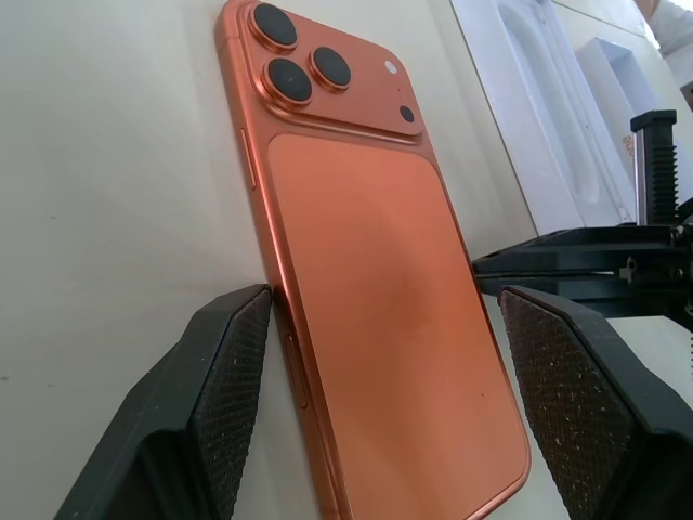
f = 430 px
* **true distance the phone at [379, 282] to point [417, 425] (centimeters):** 3.7
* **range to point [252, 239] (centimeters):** 10.5
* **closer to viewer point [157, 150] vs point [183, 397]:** point [183, 397]
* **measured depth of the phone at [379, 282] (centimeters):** 11.3
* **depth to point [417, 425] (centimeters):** 10.6
